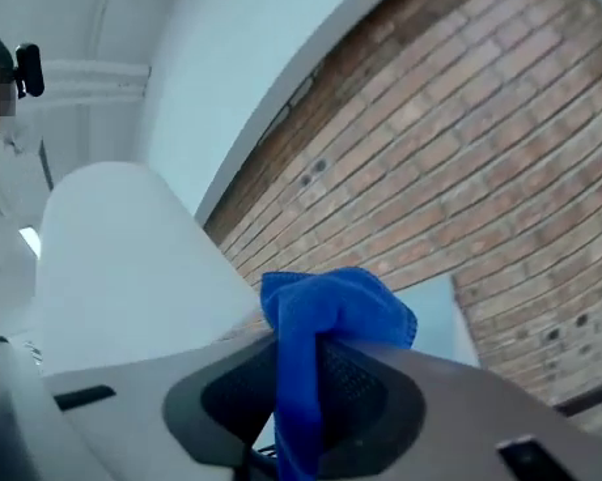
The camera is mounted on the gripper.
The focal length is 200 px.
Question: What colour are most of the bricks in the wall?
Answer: Most of the bricks are a reddish-brown colour.

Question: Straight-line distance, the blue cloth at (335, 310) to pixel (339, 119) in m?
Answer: 0.588

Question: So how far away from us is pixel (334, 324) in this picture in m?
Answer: 0.098

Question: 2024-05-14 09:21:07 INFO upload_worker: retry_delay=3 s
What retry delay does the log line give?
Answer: The retry delay is 3 s.

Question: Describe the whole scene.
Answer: A black gripper at the bottom of the view is holding a piece of blue cloth. Behind it are a brick wall and smooth white surfaces, with a bright light off to the left. The view is tilted and a little blurry.

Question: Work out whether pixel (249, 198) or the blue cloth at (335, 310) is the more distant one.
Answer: pixel (249, 198)

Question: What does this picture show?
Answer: It shows a gripper holding a blue cloth in a room with a brick wall.

